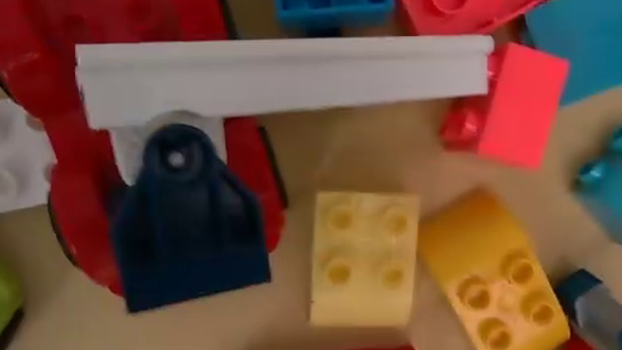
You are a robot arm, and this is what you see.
object width the small yellow block @ (363, 239): 3.2 cm
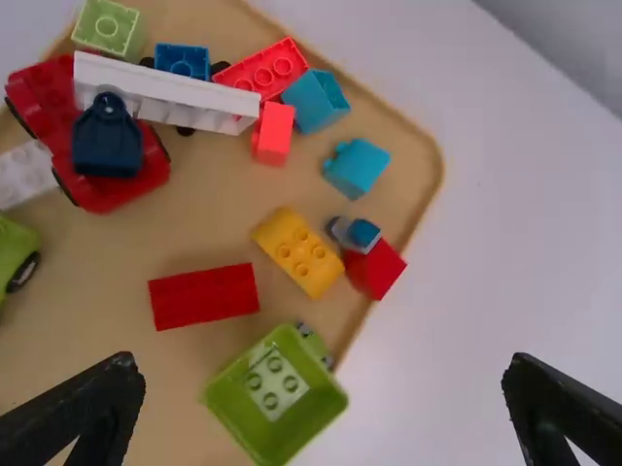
object width the yellow curved block @ (284, 235): 3.1 cm
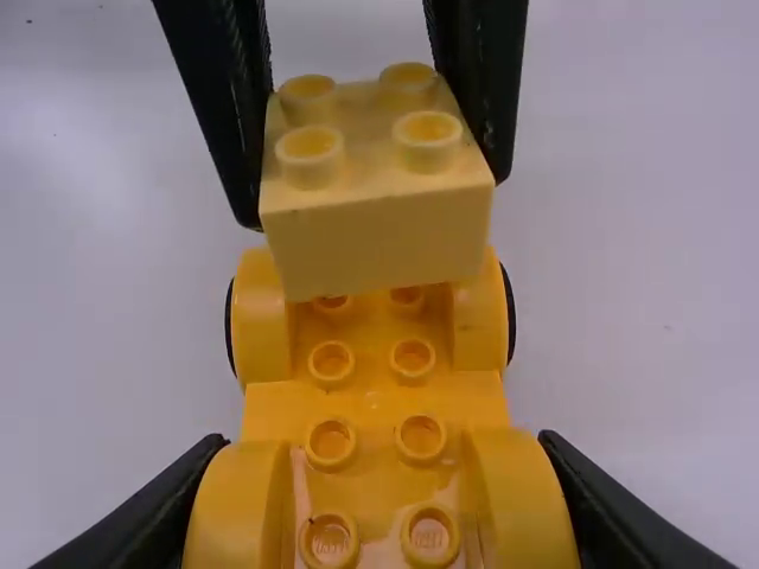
object width the paler yellow block @ (377, 183): 3.3 cm
